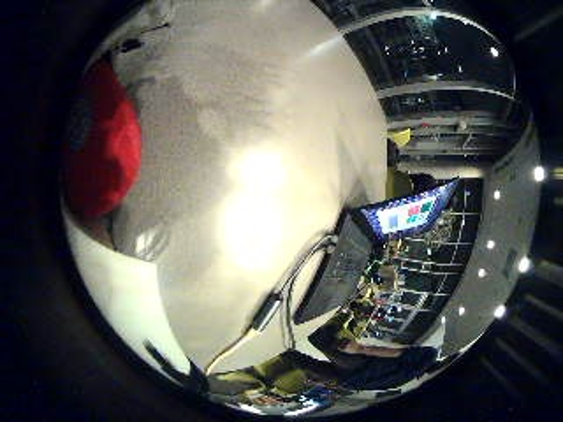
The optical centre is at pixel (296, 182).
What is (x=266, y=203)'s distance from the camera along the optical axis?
138 millimetres

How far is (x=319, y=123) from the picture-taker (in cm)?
20.1

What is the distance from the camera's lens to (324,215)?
0.218m

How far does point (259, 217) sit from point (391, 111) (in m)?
3.593

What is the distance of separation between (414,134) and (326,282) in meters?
3.670

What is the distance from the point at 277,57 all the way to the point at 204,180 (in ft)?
0.576

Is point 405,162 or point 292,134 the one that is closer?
point 292,134

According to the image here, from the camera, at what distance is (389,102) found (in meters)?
2.408

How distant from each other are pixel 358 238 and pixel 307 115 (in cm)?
31.0

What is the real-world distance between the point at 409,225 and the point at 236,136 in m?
0.450

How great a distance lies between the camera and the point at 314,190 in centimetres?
19.4

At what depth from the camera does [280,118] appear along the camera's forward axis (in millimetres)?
148

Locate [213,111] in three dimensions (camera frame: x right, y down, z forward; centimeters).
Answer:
(-7.4, -5.7, 9.5)

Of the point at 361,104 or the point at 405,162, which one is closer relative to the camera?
the point at 361,104

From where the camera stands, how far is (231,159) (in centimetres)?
11.0

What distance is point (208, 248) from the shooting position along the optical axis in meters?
0.093

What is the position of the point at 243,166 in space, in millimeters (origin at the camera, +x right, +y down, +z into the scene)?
(-52, -10, 119)

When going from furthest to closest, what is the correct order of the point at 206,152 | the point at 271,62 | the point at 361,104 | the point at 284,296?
the point at 361,104 > the point at 284,296 > the point at 271,62 > the point at 206,152

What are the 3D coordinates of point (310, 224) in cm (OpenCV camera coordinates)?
(1.8, 7.2, 19.2)

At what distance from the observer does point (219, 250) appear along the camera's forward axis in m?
0.100

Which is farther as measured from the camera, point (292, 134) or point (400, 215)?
point (400, 215)

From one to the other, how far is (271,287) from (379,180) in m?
0.556

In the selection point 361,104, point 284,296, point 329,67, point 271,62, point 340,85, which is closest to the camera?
point 271,62
